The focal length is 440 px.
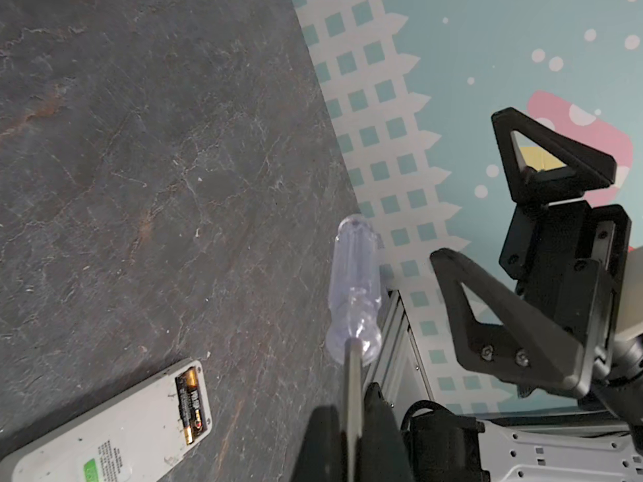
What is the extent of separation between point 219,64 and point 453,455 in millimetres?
469

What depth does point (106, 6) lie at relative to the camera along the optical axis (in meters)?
0.339

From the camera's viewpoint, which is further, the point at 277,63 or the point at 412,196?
the point at 412,196

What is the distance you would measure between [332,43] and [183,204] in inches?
17.28

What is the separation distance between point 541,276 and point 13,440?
304 millimetres

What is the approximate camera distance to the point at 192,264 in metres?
0.385

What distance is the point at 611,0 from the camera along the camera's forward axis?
21.34 inches

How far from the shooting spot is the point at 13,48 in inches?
10.76

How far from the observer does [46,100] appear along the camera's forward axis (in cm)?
28.9

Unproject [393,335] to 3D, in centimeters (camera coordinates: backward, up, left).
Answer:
(-78.5, -14.7, -12.7)

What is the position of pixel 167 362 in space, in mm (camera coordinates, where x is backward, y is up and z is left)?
(-350, -81, 113)

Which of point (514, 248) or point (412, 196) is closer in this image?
point (514, 248)

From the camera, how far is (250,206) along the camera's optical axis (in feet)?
1.546

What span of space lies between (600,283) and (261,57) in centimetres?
45.1

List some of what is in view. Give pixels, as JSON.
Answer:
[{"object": "clear-handled screwdriver", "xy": [354, 292]}]

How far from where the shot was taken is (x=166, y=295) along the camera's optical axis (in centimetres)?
35.7

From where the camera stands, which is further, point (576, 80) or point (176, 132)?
point (576, 80)

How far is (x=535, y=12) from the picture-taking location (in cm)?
57.9
